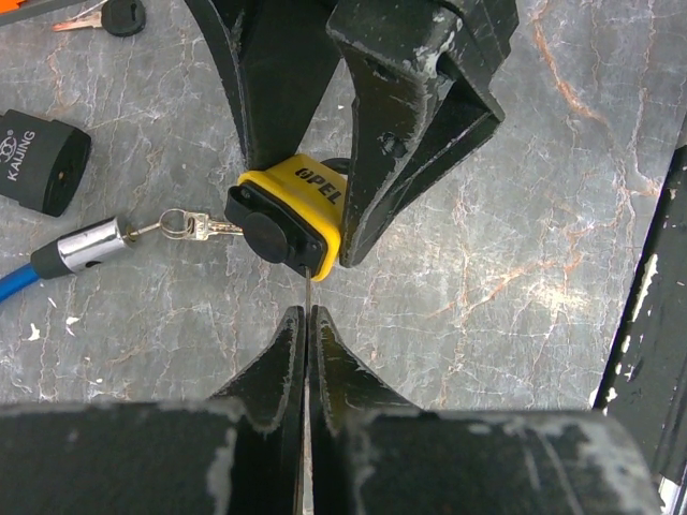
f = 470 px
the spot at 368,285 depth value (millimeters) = 299
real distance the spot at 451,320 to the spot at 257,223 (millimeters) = 171
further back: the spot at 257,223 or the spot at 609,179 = spot at 609,179
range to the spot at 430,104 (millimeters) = 98
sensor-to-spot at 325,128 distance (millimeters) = 305
